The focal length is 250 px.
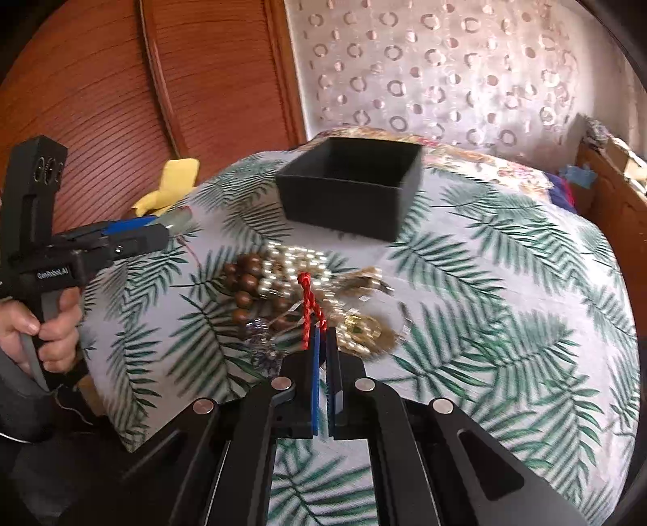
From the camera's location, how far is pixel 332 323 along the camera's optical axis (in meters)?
0.160

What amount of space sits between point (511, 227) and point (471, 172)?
93.0 cm

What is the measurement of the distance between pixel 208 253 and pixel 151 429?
0.625ft

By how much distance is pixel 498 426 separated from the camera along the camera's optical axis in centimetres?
10.2

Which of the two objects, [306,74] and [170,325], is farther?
[306,74]

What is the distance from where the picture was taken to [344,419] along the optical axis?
0.069 metres

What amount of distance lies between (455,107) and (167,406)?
2.198 metres

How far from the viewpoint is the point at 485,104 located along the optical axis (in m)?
1.249

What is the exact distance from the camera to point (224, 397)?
0.145 m

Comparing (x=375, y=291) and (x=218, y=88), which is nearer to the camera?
(x=375, y=291)

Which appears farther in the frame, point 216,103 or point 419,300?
point 216,103

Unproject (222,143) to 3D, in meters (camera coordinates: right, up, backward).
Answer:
(-0.439, 0.569, -0.925)

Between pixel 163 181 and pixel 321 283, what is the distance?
0.604 m

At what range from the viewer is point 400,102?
1.614 meters

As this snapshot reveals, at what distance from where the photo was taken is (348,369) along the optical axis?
0.092 meters

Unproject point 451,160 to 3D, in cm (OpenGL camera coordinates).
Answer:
(63.2, 54.8, -101.1)

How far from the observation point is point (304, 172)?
0.897 ft

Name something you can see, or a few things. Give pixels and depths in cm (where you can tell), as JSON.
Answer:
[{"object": "black box", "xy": [347, 188], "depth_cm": 20.4}, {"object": "red cord", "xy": [309, 308]}]
